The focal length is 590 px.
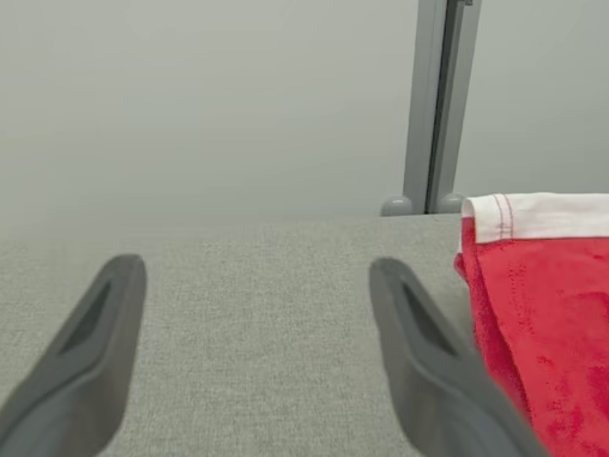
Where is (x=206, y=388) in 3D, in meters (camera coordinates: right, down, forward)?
(-0.047, 0.077, 0.281)

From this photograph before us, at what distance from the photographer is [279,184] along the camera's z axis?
2.359ft

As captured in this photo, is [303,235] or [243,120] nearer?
[303,235]

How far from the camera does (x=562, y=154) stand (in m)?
0.721

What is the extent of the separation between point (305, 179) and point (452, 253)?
0.346 m

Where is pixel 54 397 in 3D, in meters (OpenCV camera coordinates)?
(-0.031, 0.021, 0.070)

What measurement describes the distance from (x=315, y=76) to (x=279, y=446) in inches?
19.06

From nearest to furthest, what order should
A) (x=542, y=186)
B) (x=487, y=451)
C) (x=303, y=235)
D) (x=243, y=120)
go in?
(x=487, y=451), (x=303, y=235), (x=243, y=120), (x=542, y=186)

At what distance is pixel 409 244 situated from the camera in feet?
1.345

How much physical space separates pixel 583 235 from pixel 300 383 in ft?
0.484

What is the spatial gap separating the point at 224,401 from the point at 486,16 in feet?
1.743

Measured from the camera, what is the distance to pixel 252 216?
738 millimetres

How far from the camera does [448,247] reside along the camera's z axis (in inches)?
15.80

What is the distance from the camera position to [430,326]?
90 millimetres

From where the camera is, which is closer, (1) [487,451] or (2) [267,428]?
(1) [487,451]

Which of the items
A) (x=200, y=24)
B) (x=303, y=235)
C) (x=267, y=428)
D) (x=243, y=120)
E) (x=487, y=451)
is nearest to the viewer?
(x=487, y=451)

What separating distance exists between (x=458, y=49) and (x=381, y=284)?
0.613 metres

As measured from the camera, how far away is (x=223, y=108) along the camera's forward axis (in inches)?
26.32

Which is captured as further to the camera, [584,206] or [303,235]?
[303,235]

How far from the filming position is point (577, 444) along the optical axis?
0.728 feet

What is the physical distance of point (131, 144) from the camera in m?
0.683

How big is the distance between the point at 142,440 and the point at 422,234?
0.248m

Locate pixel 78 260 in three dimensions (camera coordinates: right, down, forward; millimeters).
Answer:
(-157, 23, 404)
